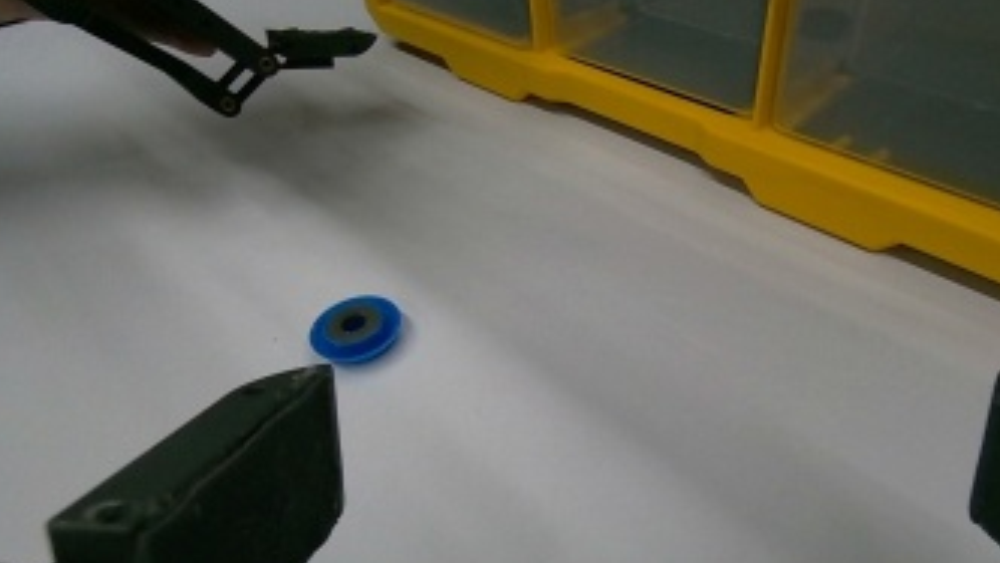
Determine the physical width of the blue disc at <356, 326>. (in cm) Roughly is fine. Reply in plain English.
The blue disc at <356, 326> has a width of 3 centimeters.
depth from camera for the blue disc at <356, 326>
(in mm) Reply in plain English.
The blue disc at <356, 326> appears at a camera distance of 219 millimeters.
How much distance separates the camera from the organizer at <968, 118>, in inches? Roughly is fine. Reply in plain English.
The distance from the camera to the organizer at <968, 118> is 8 inches.
